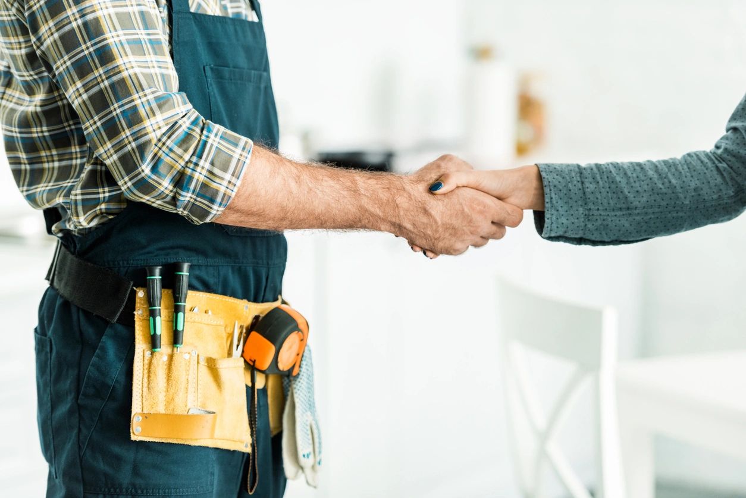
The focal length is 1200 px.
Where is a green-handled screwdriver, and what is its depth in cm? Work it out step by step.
Position in the image: (179, 301)
Edge pixels: (178, 351), (181, 263)
Span in pixels = √((181 − 178)² + (351 − 263)²) = 88 px
Real span ≈ 11.7 cm
Distance = focal length × real span / span in pixels = 1200 × 11.7 / 88 = 159.5 cm
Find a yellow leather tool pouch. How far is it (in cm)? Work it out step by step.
Position in the image: (196, 375)
Edge pixels: (193, 444), (200, 293)
Span in pixels = √((200 − 193)² + (444 − 293)²) = 151 px
Real span ≈ 20.1 cm
Distance = focal length × real span / span in pixels = 1200 × 20.1 / 151 = 159.7 cm
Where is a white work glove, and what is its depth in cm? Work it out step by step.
Position in the image: (301, 425)
Edge pixels: (306, 347), (309, 485)
Span in pixels = √((309 − 306)² + (485 − 347)²) = 138 px
Real span ≈ 20.3 cm
Distance = focal length × real span / span in pixels = 1200 × 20.3 / 138 = 176.5 cm
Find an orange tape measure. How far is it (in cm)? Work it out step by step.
Position in the image: (278, 342)
Edge pixels: (260, 371), (295, 310)
Span in pixels = √((295 − 260)² + (371 − 310)²) = 70 px
Real span ≈ 9.8 cm
Distance = focal length × real span / span in pixels = 1200 × 9.8 / 70 = 168.0 cm
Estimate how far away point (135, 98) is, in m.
1.462
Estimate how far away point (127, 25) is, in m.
1.469
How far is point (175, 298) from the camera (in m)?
1.578
